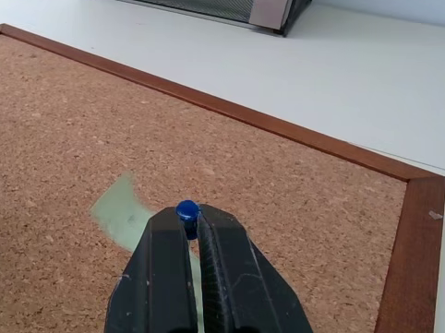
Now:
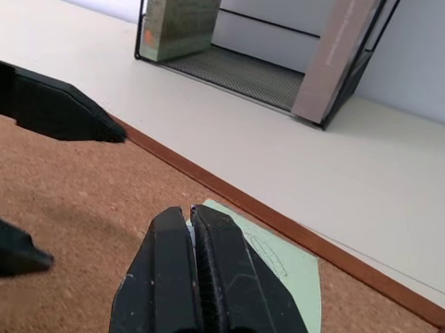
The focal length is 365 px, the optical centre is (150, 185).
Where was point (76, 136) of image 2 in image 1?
moved
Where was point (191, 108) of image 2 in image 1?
[144, 31]
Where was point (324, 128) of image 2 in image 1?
[285, 35]
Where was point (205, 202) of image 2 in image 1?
[165, 106]
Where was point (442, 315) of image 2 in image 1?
[409, 170]
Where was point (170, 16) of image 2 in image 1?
out of view
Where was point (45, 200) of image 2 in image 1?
out of view
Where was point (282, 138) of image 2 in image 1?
[241, 47]
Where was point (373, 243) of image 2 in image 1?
[340, 124]
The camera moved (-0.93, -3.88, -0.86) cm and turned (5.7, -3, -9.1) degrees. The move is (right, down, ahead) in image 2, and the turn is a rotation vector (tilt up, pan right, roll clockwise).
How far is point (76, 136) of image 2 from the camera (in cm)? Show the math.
Match in image 1: it moved, so can't triangulate
Depth by eye ~ 17.4 cm
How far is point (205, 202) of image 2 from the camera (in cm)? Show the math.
Match in image 1: (165, 106)
Lens distortion: small
With the camera's turn undone = (165, 106) rotated by (-5.7, 3, 9.1) degrees = (193, 148)
Shift in y = 148 - 202 = -54 px
Pixels from centre = 148 - 185 = -37 px
Depth = (focal length * move down - pixels from centre * move ahead) / shift = (365 * (-3.88) - (-37) * (-0.86)) / (-54) = (-1416.2 - 31.82) / (-54) = -1448.02 / (-54) = 26.8 cm
